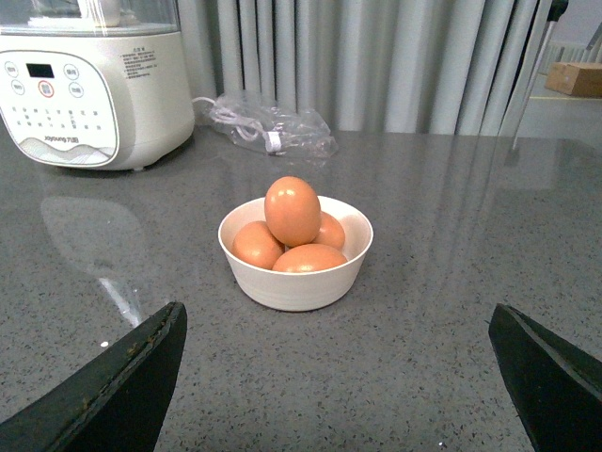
Looking down the gripper's axis, the fingertips are behind the white bowl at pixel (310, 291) by 13 cm.
Along where the gripper points, the separation between its tips and the white kitchen appliance is 37 cm.
Measured left/right from the fingertips, the white kitchen appliance sits 24 cm left.
